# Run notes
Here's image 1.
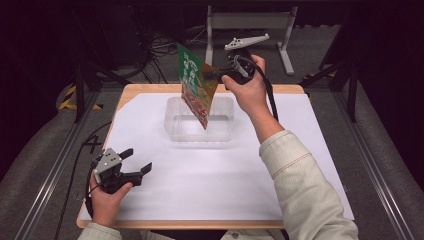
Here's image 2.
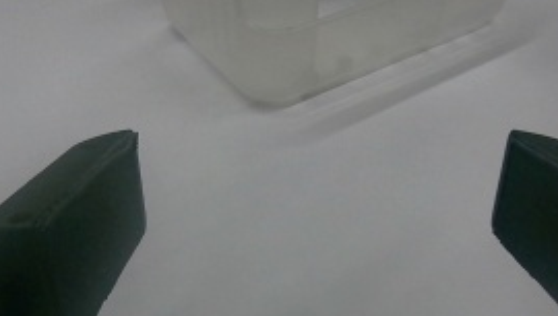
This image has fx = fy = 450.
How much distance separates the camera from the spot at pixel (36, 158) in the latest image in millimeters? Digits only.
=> 219
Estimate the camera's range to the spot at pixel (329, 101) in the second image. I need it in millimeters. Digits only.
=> 258
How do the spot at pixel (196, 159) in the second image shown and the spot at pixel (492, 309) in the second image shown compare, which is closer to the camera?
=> spot at pixel (492, 309) in the second image shown
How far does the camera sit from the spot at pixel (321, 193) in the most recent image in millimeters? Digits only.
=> 206
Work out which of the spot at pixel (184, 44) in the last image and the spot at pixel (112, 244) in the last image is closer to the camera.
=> spot at pixel (112, 244) in the last image
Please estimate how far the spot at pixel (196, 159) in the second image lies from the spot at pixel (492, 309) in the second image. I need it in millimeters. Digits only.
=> 143
